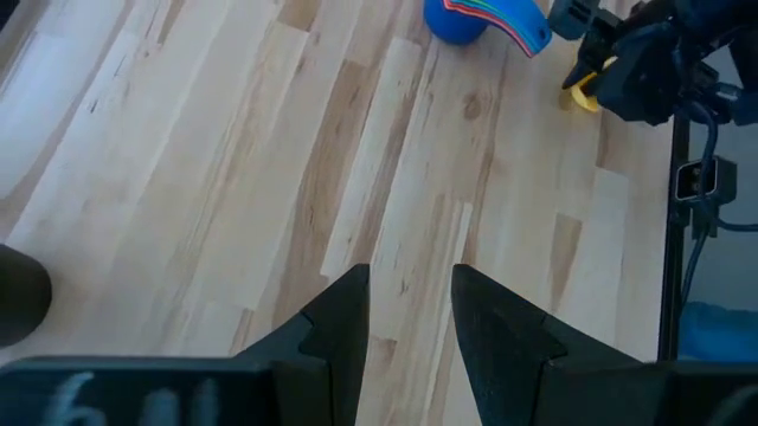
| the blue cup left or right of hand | Right. |
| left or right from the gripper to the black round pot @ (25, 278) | Left. |
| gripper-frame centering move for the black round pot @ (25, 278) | Left 28.6cm, then down 9.0cm. |
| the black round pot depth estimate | 29.4cm. |
